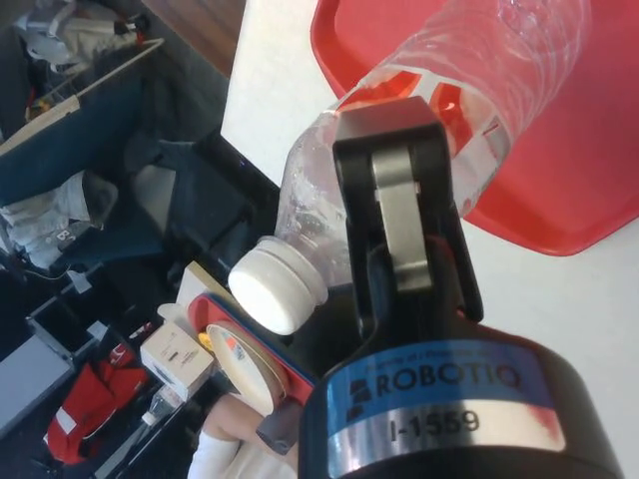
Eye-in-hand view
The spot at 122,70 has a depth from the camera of 2.08 metres.
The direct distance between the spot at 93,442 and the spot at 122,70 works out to 1.63 metres.
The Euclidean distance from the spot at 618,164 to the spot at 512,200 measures 0.09 metres.
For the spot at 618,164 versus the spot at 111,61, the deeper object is the spot at 111,61.
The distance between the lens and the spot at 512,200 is 0.46 metres.
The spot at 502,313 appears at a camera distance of 0.57 metres.
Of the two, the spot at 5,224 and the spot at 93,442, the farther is the spot at 93,442.
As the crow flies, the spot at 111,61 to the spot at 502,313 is 1.94 metres.
